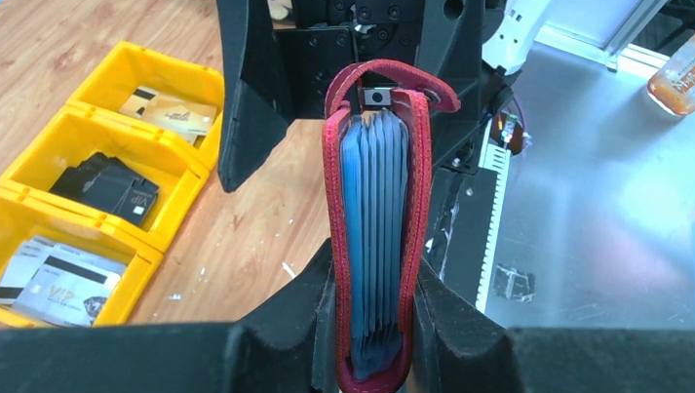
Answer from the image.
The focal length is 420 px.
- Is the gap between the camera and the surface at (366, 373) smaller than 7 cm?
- no
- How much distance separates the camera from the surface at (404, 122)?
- 9.8 cm
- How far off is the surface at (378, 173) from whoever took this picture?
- 9.6 cm
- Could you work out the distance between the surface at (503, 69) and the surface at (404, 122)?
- 48.2 cm
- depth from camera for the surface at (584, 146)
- 68.2 cm
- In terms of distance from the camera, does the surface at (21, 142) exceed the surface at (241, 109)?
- yes
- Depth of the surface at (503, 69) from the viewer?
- 51.9 cm
